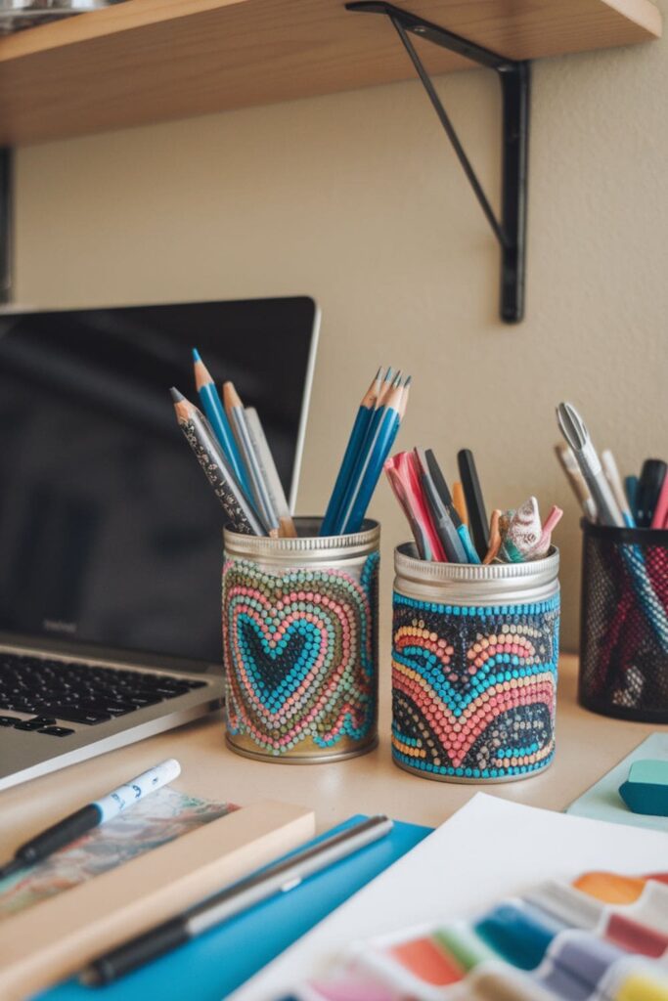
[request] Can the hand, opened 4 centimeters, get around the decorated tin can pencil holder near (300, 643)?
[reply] No
